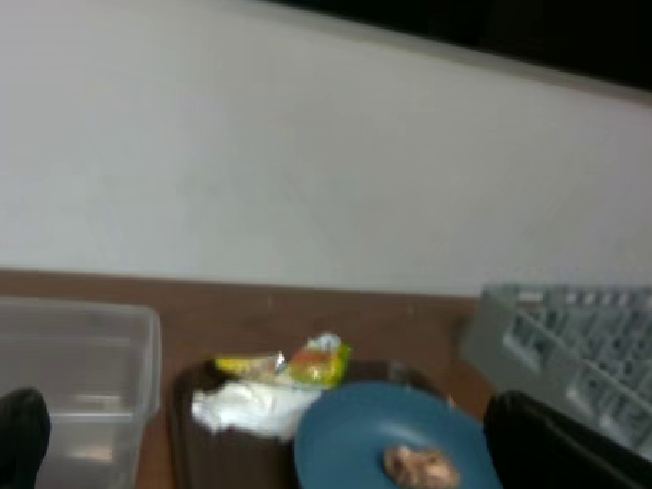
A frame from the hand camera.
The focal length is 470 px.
(1) For the fingers to point straight at the dark-blue plate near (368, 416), how much horizontal and vertical travel is needed (m)? Tell me briefly.
Solution: 0.094 meters right and 0.266 meters down, roughly.
(2) How far is it, along the gripper's heading, from the fingertips to the dark serving tray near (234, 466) (m)? Answer in a sentence.
Solution: The dark serving tray is 0.202 meters ahead.
(3) How far laterally do the gripper fingers have to travel to be aligned with the dark serving tray (m)? Tell me briefly.
Solution: Roughly 0.031 meters left for the dark serving tray.
(4) For the tool to point directly at the dark serving tray, does it move up or down in the camera picture? Answer in a sentence.
Solution: That's a move down.
(5) How far ahead of the fingertips, along the gripper's axis, is the dark-blue plate (m)? Tell me briefly.
Solution: 0.259 meters or so.
